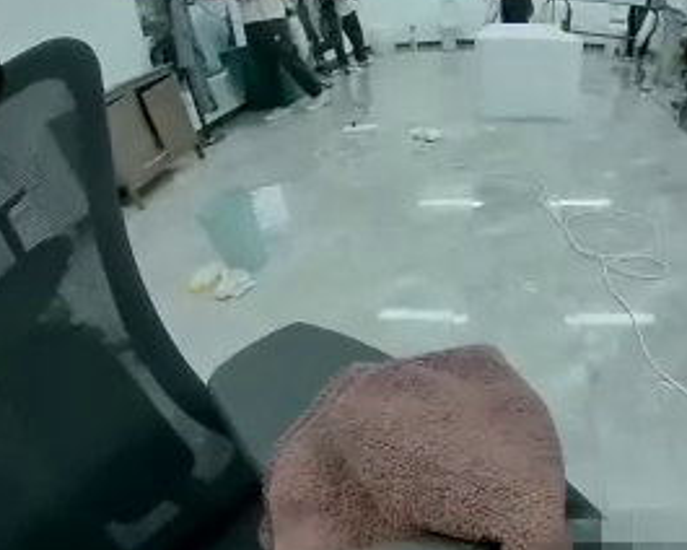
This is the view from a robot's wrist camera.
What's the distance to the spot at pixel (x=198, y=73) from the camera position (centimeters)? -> 351.2 cm
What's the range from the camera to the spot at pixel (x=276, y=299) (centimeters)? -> 155.5 cm
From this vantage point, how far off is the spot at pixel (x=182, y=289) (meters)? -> 1.812 m
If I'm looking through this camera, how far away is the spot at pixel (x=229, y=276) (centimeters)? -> 174.6 cm
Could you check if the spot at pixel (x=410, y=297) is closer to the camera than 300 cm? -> Yes
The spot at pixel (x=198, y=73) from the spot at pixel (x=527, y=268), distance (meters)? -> 3.408 m
